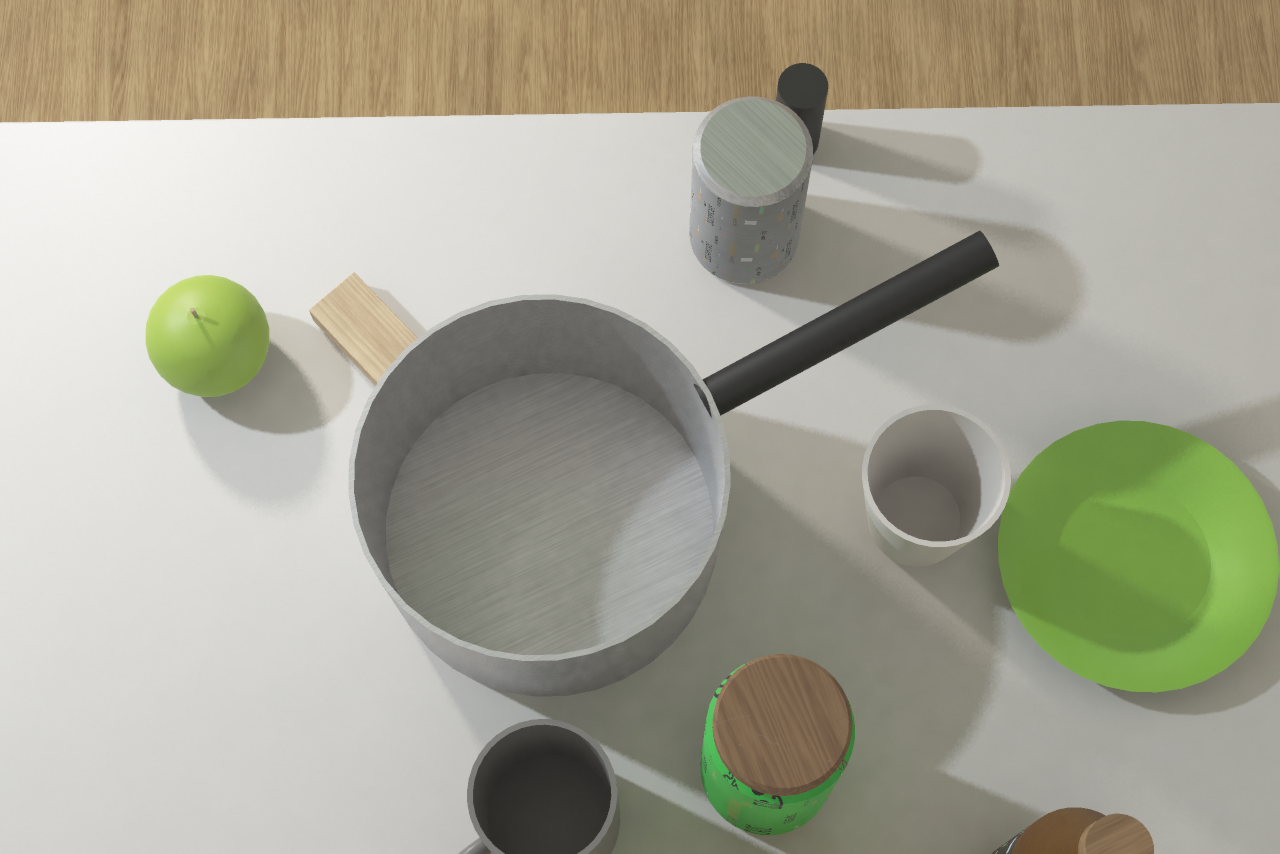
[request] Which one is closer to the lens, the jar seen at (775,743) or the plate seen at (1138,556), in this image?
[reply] the jar
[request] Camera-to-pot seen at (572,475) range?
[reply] 120.2 centimetres
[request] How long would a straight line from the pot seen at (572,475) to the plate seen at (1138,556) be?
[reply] 32.6 centimetres
